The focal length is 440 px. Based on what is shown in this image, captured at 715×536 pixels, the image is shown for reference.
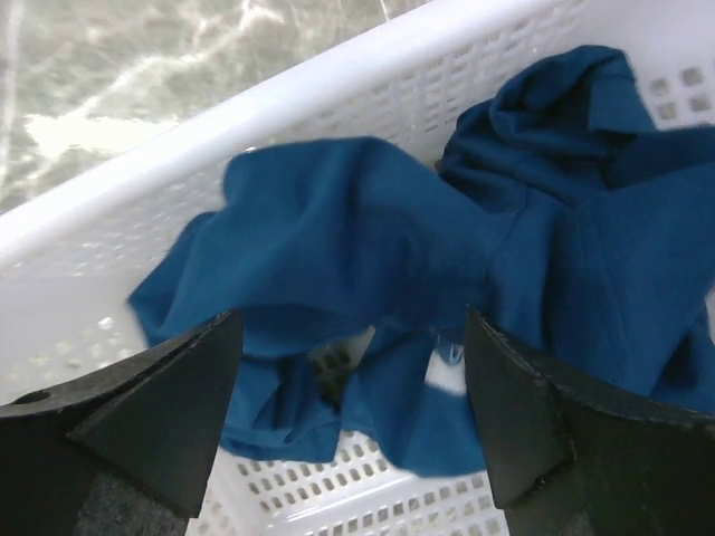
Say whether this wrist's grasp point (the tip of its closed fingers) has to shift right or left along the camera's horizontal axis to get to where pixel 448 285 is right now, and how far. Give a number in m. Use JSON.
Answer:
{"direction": "right", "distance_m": 0.034}

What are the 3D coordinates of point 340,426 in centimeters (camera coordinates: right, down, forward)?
(-1.6, 9.6, 26.4)

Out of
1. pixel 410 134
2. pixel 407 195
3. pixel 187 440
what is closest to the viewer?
pixel 187 440

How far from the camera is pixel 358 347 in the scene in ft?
0.874

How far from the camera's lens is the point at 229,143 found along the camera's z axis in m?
0.146

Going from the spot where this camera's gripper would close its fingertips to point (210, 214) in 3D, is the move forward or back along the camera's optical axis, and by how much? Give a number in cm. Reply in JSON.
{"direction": "forward", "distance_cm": 3.8}

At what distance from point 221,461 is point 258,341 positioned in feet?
0.589

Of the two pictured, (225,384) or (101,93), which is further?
(101,93)

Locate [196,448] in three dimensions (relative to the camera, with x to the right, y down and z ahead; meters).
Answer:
(-0.042, 0.045, 0.108)

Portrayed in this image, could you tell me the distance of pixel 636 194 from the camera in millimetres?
143

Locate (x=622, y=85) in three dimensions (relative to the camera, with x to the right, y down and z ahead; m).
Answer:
(0.099, -0.070, 0.168)

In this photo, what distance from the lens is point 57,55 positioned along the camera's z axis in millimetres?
239

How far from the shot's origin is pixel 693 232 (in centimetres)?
14.0

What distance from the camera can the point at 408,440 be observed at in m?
0.208

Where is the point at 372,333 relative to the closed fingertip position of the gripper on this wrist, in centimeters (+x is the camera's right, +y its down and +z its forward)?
(0.9, 2.2, 11.5)

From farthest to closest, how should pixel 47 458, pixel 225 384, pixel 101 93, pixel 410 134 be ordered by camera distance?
pixel 101 93, pixel 410 134, pixel 225 384, pixel 47 458

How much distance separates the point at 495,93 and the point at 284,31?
0.119m

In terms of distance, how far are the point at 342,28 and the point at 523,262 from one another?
0.165 meters

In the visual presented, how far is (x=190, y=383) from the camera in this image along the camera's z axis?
0.105 m

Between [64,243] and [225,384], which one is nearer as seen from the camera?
[225,384]

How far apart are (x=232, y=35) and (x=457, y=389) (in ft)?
0.702

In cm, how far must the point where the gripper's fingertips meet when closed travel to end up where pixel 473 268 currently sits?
4.5

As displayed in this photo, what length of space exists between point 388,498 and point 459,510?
4.9 cm

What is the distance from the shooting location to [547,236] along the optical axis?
0.154 metres

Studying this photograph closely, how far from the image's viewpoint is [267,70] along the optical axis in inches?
9.35

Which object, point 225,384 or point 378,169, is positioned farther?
point 378,169

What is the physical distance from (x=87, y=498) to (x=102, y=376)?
0.026 metres
